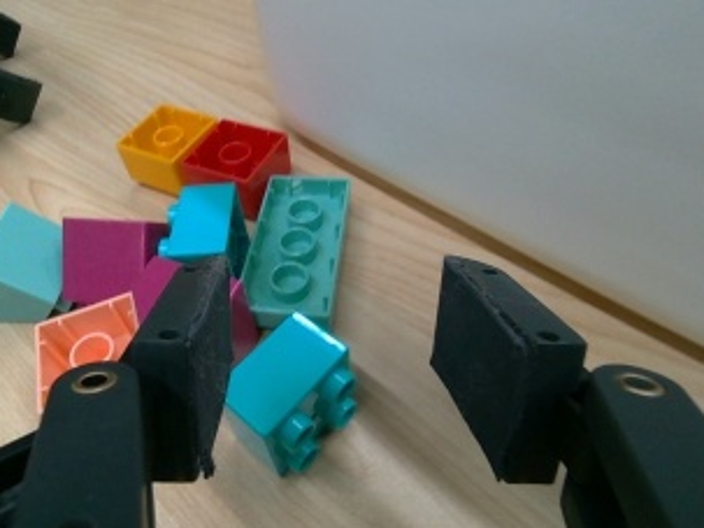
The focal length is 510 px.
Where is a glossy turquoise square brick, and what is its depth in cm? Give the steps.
Location: (12, 284)
Opposite edges: (1, 320), (43, 216)
Apparent size = √((43 − 1)² + (320 − 216)²) = 112 px
Actual size ≈ 4.0 cm
Depth = focal length × actual size ÷ apparent size = 510 × 4.0 ÷ 112 = 18.2 cm
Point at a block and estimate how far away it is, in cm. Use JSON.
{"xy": [289, 394], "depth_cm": 12.3}
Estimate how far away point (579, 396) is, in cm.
7.3
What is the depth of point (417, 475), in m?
0.137
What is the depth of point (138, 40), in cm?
31.6
